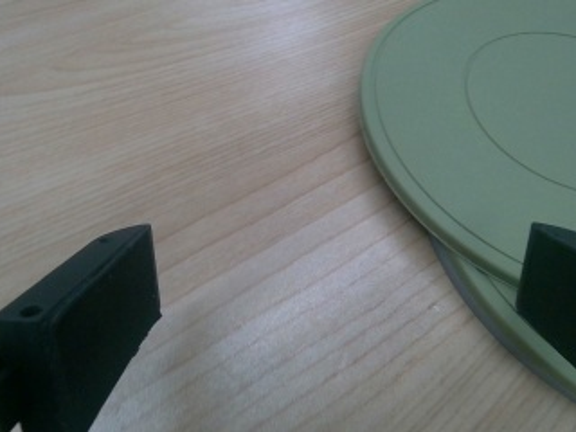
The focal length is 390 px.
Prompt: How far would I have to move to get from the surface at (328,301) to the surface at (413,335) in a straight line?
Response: The distance from the surface at (328,301) to the surface at (413,335) is 2.7 cm.

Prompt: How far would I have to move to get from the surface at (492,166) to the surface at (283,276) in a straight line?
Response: The distance from the surface at (492,166) to the surface at (283,276) is 8.0 cm.

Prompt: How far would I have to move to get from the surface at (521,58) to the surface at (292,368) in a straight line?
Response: The distance from the surface at (521,58) to the surface at (292,368) is 15.2 cm.

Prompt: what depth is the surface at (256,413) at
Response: Measured from the camera, the surface at (256,413) is 10.7 cm away.

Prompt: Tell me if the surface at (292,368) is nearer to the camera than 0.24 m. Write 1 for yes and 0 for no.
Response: 1

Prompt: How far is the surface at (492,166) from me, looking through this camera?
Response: The surface at (492,166) has a depth from the camera of 13.1 cm.

